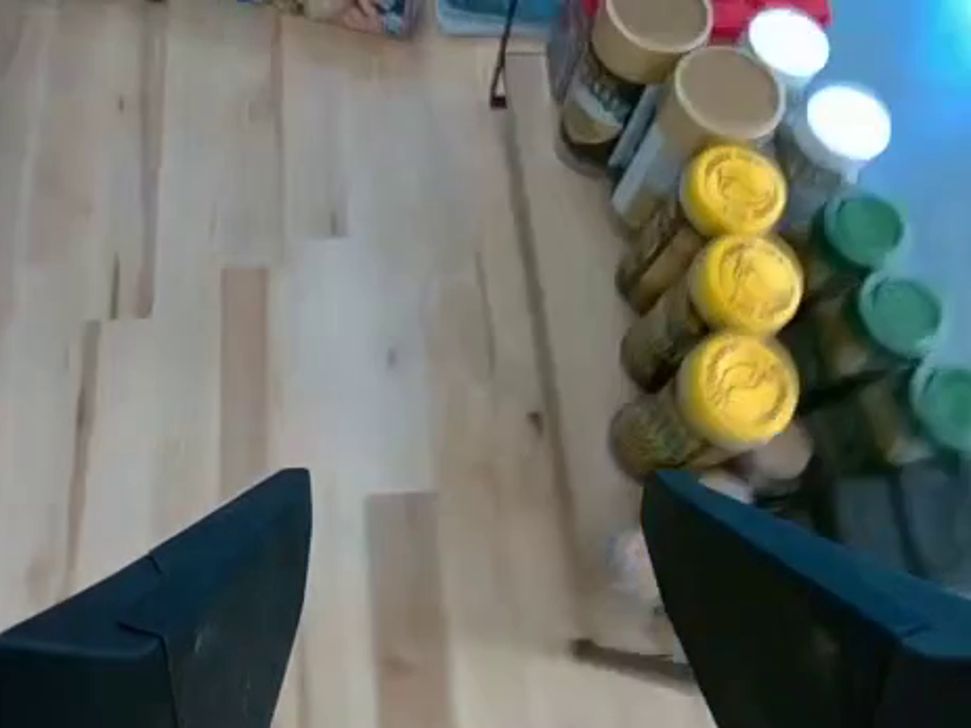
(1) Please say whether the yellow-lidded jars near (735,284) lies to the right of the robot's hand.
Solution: yep
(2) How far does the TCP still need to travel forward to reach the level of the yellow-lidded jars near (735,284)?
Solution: 20.8 centimeters or so.
